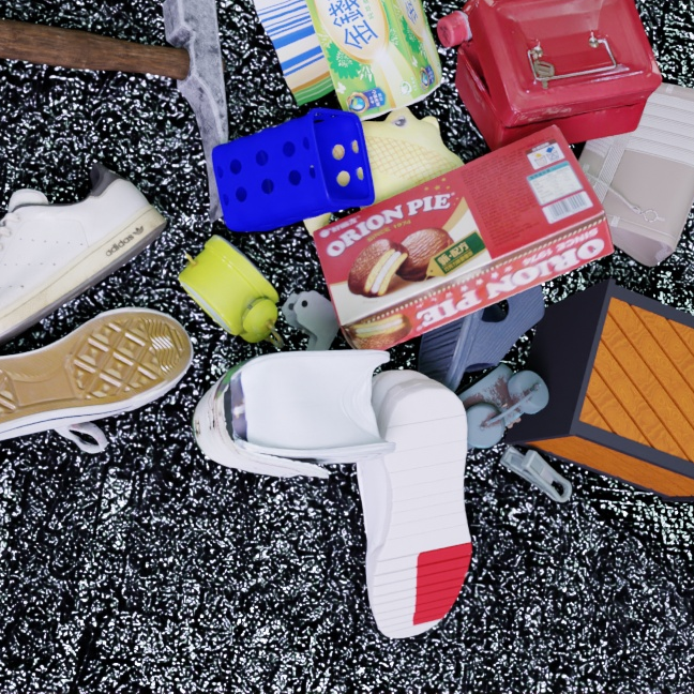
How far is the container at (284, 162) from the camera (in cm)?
87.2
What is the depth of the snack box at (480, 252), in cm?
85.0
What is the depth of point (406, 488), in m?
0.823
